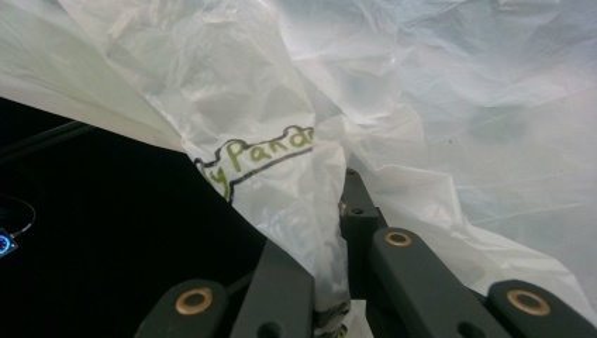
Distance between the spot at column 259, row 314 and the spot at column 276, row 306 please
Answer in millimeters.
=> 4
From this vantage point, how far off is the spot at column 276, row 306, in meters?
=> 0.056
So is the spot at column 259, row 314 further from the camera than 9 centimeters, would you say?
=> no
